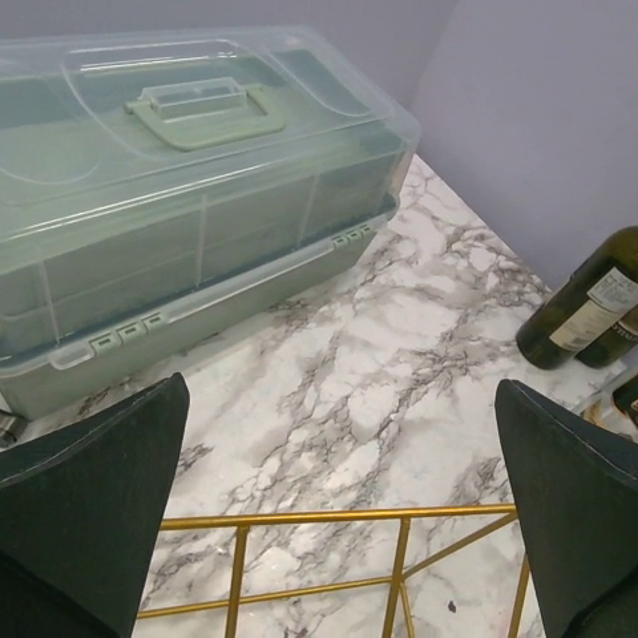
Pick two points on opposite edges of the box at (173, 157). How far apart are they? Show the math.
Physical size: about 27.4 cm
Edges: (166, 34), (184, 347)
Apparent size = sqrt((184 - 166)^2 + (347 - 34)^2) = 314 px
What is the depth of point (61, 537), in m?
0.09
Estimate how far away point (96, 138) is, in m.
0.35
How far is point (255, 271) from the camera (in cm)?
45.7
